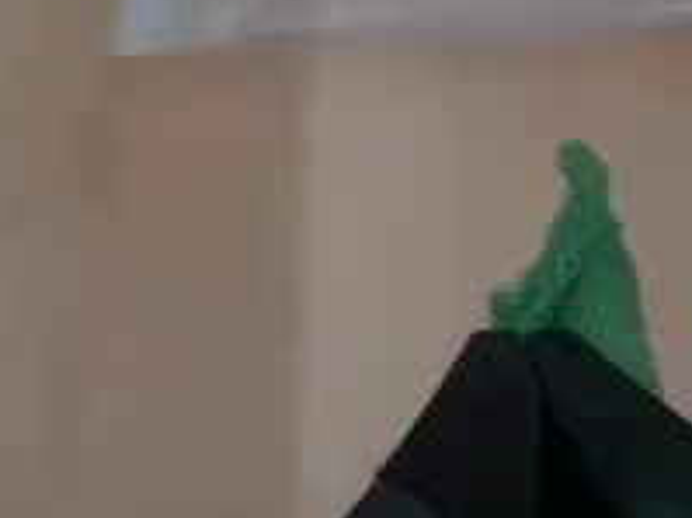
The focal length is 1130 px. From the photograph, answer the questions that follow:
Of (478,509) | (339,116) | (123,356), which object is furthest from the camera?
(339,116)

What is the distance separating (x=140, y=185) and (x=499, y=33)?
97 mm

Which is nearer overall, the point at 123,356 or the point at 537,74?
the point at 123,356

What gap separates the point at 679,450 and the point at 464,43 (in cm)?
21.4

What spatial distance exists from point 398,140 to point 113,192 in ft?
0.22

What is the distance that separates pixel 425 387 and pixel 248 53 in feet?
0.32

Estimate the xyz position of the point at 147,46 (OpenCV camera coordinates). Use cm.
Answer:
(-4.8, -5.2, 27.8)

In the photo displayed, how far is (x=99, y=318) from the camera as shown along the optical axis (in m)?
0.24

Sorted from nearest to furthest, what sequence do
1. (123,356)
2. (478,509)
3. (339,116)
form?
(478,509), (123,356), (339,116)

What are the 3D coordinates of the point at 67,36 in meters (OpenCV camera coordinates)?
(-0.068, -0.055, 0.280)

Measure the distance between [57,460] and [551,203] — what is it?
0.390 feet

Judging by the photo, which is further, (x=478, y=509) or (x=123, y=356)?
(x=123, y=356)

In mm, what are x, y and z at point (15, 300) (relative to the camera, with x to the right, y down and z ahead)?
(-69, 8, 243)

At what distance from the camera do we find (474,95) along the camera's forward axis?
272 millimetres

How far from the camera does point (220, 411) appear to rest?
231 mm

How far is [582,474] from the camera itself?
77 mm

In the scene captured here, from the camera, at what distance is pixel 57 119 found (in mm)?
267

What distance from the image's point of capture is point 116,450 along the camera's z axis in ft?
0.74

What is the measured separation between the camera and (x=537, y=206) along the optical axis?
0.26 metres

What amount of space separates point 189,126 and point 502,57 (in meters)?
0.08

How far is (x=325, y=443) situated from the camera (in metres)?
0.23

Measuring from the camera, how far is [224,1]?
28.5 centimetres
